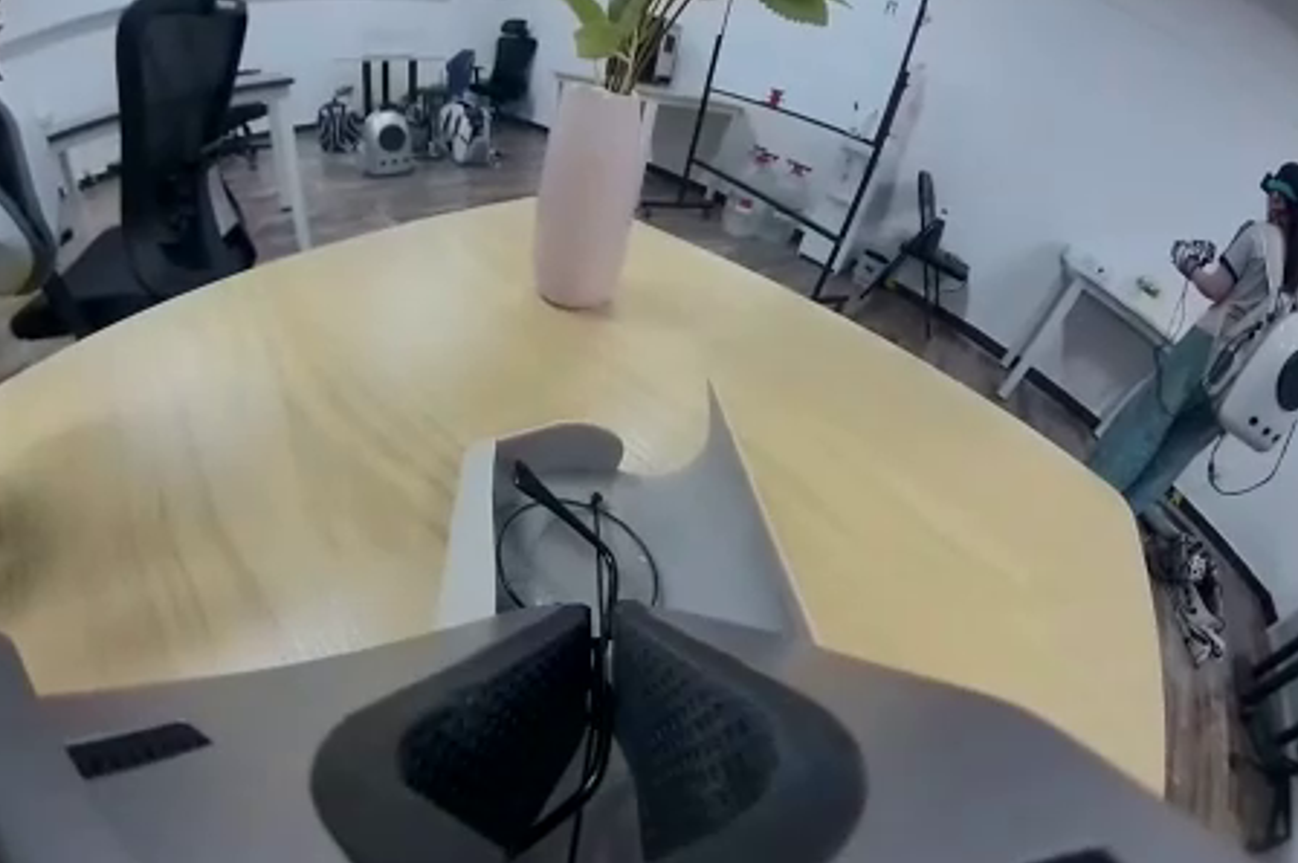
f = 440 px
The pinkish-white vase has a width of 5.5 cm.
